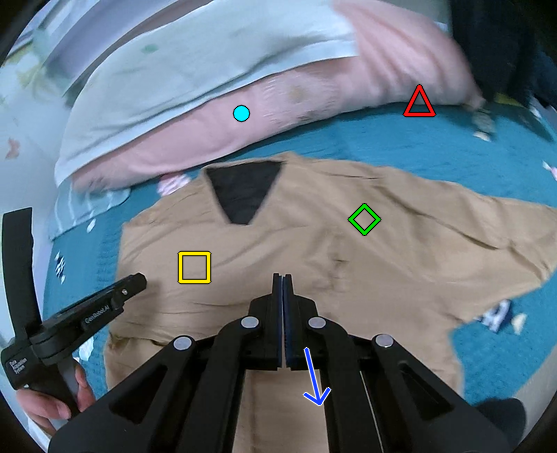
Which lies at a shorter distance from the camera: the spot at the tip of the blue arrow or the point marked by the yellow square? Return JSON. {"result": "spot at the tip of the blue arrow"}
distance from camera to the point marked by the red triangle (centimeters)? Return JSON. {"result_cm": 30.8}
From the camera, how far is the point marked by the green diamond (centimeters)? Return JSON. {"result_cm": 24.5}
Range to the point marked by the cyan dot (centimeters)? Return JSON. {"result_cm": 32.8}
